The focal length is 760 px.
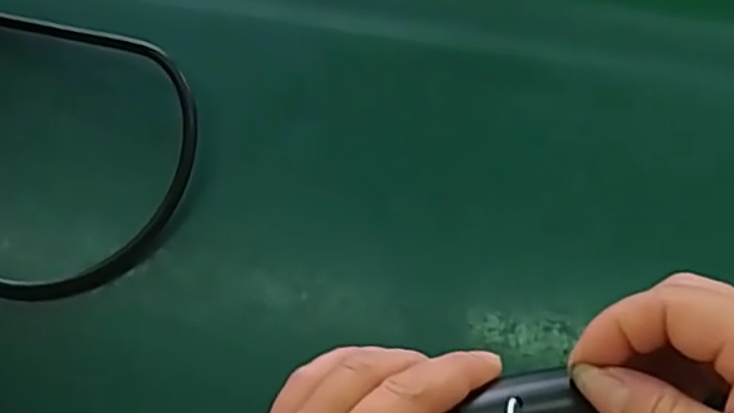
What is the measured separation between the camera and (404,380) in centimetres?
25.0

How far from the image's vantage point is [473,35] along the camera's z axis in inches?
14.25

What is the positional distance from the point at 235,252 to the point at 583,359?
143 mm

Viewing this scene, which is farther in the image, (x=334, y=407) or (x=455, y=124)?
(x=455, y=124)

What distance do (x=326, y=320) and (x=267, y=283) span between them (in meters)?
0.028

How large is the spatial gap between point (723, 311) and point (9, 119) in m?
0.305

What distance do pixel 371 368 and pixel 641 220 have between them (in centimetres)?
14.0

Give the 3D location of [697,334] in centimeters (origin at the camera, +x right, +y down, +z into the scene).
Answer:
(9.9, 3.8, 22.7)

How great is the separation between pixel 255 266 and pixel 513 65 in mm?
149

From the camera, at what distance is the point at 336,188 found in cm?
32.3

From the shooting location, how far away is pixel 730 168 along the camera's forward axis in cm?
33.1

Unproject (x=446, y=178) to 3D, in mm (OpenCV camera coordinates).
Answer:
(34, -12, 322)

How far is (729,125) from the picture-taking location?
33.8 cm

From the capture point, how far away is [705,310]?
227 mm

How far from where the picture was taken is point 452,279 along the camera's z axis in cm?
30.4

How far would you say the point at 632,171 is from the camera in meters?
0.329

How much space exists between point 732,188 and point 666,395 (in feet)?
0.427

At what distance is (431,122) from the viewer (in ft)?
1.103

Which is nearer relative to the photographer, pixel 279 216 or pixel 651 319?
pixel 651 319

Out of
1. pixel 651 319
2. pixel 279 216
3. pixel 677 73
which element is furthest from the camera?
pixel 677 73

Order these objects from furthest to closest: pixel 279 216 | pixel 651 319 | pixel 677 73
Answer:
pixel 677 73 > pixel 279 216 > pixel 651 319

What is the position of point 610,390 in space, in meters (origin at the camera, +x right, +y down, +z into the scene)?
(0.078, 0.059, 0.244)
